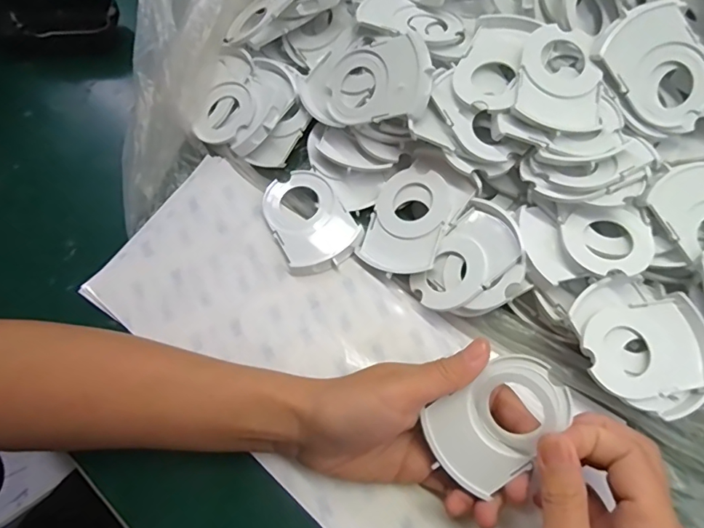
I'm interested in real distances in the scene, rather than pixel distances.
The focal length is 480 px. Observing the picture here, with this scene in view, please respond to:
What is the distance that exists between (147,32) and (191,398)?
0.274 metres

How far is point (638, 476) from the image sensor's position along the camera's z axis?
0.689 feet

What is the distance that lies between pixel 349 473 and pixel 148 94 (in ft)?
0.984

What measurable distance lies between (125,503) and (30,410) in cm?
8.0

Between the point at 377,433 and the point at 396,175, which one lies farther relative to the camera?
the point at 396,175

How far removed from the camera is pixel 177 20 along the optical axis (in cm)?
36.3

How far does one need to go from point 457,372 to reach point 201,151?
0.260 m

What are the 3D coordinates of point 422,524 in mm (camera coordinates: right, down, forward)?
(41, 152, 279)

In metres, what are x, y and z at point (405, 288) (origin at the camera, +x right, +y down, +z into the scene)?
(0.038, 0.017, 0.335)

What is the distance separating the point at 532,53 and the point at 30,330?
1.162ft

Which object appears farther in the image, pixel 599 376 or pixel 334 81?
pixel 334 81

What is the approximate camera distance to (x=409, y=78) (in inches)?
12.51

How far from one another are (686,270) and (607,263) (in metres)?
0.066

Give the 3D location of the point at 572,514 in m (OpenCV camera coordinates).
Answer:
(0.099, 0.112, 0.210)

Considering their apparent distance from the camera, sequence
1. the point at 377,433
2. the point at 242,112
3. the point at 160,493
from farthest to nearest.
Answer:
the point at 242,112, the point at 160,493, the point at 377,433

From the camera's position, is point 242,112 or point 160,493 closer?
point 160,493

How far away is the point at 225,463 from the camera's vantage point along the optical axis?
0.295 meters

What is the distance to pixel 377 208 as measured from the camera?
352 mm

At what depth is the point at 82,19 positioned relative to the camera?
1.441 feet

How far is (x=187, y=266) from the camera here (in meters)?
0.350

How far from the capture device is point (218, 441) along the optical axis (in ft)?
0.908

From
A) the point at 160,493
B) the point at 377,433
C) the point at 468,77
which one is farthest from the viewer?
the point at 468,77

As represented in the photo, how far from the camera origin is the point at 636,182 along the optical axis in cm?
29.4
